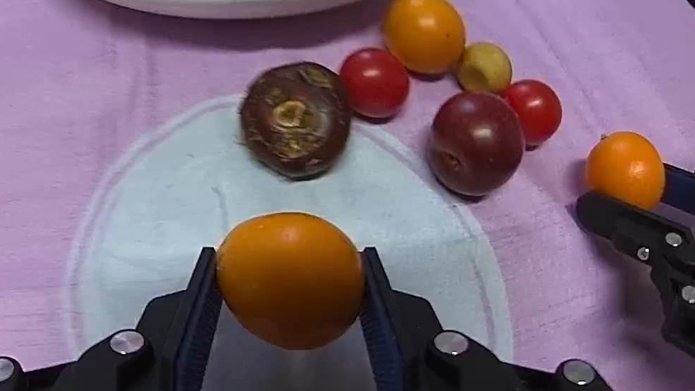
Input: To crop this photo so the purple plum stays in but the orange fruit @ <289, 279> is cut off, which side should I trim from, left or right?
Options: right | left
Output: left
Input: Is the purple plum less or more of a hazard to an arm working on the right side of the view than to one on the left?
Options: more | less
Output: more
Input: Viewed upside down, would the dark wrinkled fruit @ <295, 121> look lower in the photo than the orange fruit @ <289, 279>?
Options: no | yes
Output: yes
Input: Pulled directly away from the camera, would the small yellow fruit @ <484, 67> lead the way ahead of the orange fruit @ <289, 279>?
Options: yes | no
Output: yes
Input: In pixel coordinates where y counts downward from the top row, which of the dark wrinkled fruit @ <295, 121> or the orange fruit @ <289, 279> has the larger y value?
Options: the orange fruit | the dark wrinkled fruit
Output: the orange fruit
Input: With pixel rows counted downward from the top edge, which has the smaller row number, the purple plum or the small yellow fruit @ <484, 67>?
Options: the small yellow fruit | the purple plum
Output: the small yellow fruit
